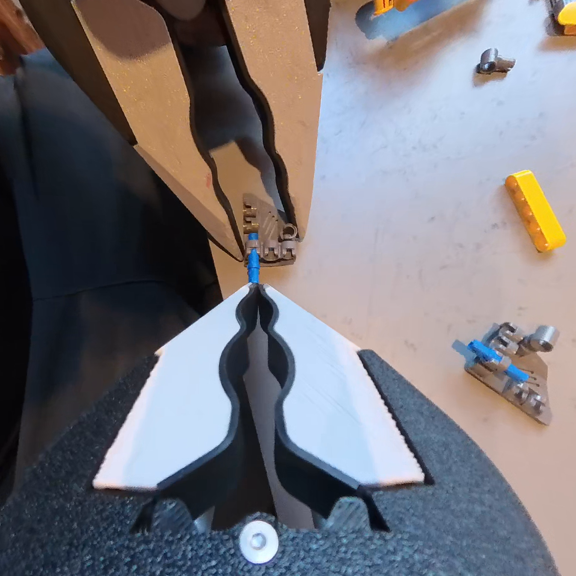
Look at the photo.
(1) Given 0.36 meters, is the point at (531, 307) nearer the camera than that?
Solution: Yep.
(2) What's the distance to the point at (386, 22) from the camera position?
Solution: 20.9 centimeters.
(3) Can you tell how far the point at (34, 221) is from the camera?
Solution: 25.0 centimeters.
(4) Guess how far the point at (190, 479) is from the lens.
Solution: 6.0 centimeters.
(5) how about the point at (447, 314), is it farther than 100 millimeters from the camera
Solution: Yep.
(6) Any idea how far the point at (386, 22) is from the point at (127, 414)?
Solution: 23.6 centimeters.
